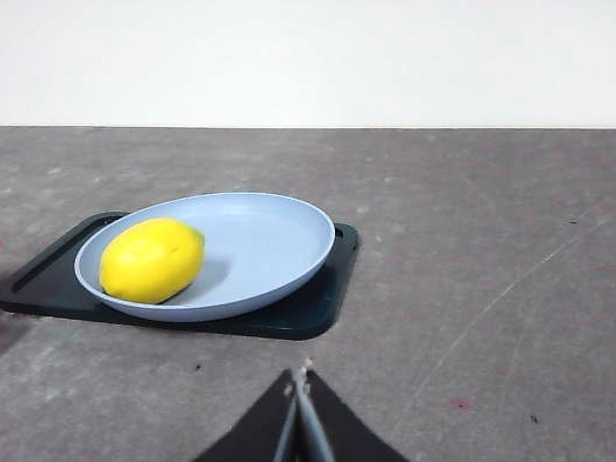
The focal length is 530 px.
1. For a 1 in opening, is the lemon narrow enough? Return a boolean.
false
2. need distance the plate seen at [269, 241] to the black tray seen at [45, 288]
approximately 7.1 in
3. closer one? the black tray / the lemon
the lemon
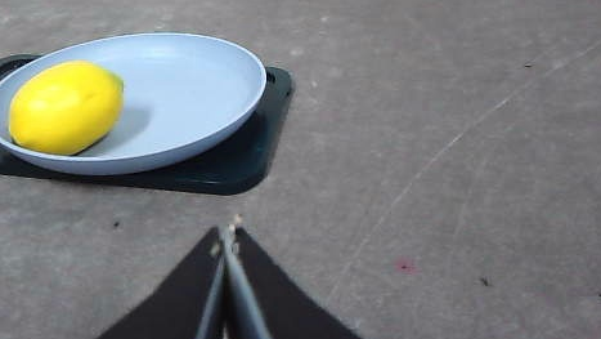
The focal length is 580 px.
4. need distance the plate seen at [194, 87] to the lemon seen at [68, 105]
approximately 4.8 in
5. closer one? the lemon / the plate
the lemon
